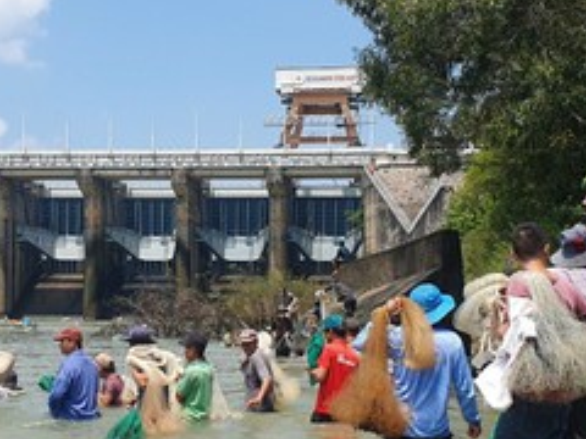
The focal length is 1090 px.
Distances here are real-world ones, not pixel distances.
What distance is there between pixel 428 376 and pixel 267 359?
6.97 meters

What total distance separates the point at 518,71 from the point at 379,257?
22.0 ft

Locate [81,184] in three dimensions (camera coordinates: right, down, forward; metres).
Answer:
(-9.79, -1.63, 50.46)

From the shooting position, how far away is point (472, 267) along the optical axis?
23085 millimetres

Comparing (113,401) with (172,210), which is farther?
(172,210)

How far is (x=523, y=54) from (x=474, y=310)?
11508 millimetres

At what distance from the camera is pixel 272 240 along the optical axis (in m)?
48.7

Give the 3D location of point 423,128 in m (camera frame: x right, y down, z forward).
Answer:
(2.19, -1.53, 18.80)

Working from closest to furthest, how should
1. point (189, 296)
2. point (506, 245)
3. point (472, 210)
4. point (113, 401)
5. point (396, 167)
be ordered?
point (113, 401)
point (506, 245)
point (472, 210)
point (189, 296)
point (396, 167)

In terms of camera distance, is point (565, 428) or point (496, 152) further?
point (496, 152)

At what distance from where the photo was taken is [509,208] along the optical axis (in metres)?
20.6

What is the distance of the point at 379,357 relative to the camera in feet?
19.6

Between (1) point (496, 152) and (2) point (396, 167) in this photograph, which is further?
(2) point (396, 167)

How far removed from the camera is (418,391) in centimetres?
628

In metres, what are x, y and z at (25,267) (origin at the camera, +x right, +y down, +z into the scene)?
(-13.43, 2.38, 54.27)

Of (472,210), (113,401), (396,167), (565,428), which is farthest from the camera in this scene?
(396,167)

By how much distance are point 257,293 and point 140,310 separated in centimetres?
586

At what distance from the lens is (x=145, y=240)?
5263 centimetres

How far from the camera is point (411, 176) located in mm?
47172

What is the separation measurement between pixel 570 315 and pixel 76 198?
5188cm

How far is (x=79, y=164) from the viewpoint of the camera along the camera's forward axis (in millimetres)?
51018

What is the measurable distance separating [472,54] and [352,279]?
8.33 metres

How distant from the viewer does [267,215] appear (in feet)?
176
